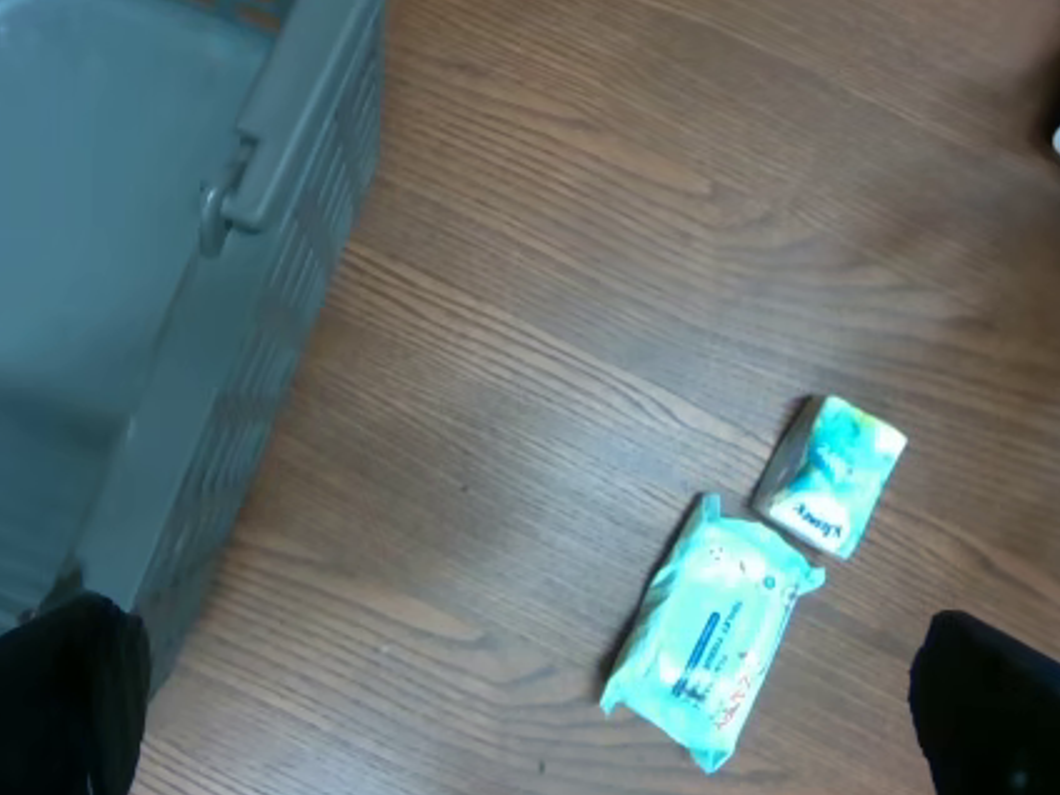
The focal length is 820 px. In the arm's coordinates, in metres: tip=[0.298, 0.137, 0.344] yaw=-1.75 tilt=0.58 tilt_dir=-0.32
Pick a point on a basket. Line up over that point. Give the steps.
Basket: at (51, 93)
Going straight down, the gripper lands at: (464, 497)
Offset right in the image: about -0.221 m
Offset up in the image: about 0.209 m
Image right, in the arm's axes = (cos(yaw), sin(yaw)) = (cos(-1.75), sin(-1.75)) = (-0.178, -0.984)
Image up, in the arm's axes = (-sin(yaw), cos(yaw)) = (0.984, -0.178)
Move = offset right * image right + offset up * image up = -0.221 * (-0.178, -0.984) + 0.209 * (0.984, -0.178) = (0.245, 0.180) m
Target = tip + move = (0.298, 0.137) + (0.245, 0.180) = (0.543, 0.317) m
Length of the move = sqrt(0.245^2 + 0.180^2) = 0.304 m
Lined up already (within 0.02 m)? 0.304 >= 0.02, so no
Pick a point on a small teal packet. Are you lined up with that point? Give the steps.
Small teal packet: at (733, 578)
Going straight down, the gripper lands at: (464, 497)
Offset right in the image: about 0.142 m
Offset up in the image: about -0.040 m
Image right, in the arm's axes = (cos(yaw), sin(yaw)) = (cos(-1.75), sin(-1.75)) = (-0.178, -0.984)
Image up, in the arm's axes = (-sin(yaw), cos(yaw)) = (0.984, -0.178)
Move = offset right * image right + offset up * image up = 0.142 * (-0.178, -0.984) + (-0.040) * (0.984, -0.178) = (-0.065, -0.133) m
Target = tip + move = (0.298, 0.137) + (-0.065, -0.133) = (0.233, 0.004) m
Length of the move = sqrt((-0.065)^2 + (-0.133)^2) = 0.148 m
Lined up (within 0.02 m)? 0.148 >= 0.02, so no
